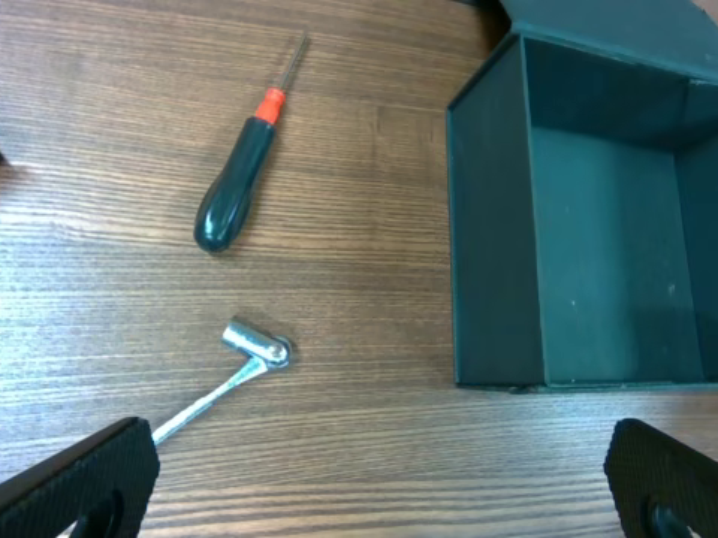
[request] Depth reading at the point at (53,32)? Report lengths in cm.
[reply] Approx. 25.8 cm.
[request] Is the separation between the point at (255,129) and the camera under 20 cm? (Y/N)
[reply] N.
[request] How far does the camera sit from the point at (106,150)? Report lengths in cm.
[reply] Approx. 25.3 cm.
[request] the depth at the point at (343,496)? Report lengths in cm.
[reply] Approx. 24.9 cm.
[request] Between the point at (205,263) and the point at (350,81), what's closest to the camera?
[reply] The point at (205,263).
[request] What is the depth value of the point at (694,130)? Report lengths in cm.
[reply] Approx. 32.5 cm.
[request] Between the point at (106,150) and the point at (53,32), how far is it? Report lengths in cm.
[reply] Approx. 6.9 cm.
